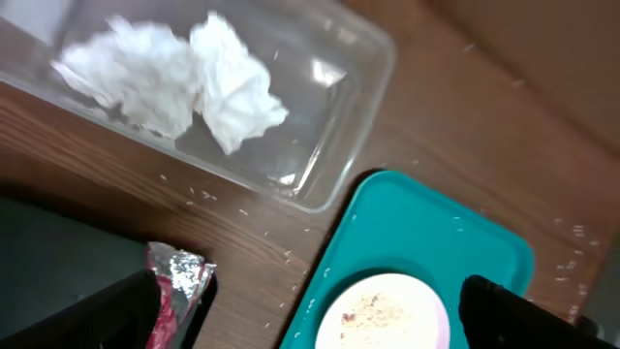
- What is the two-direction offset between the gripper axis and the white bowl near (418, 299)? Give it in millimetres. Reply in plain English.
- To line the gripper up with the white bowl, it should move 144 mm to the right and 260 mm down.
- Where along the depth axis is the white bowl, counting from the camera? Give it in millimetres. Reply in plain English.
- In this image, the depth of the white bowl is roughly 418 mm.
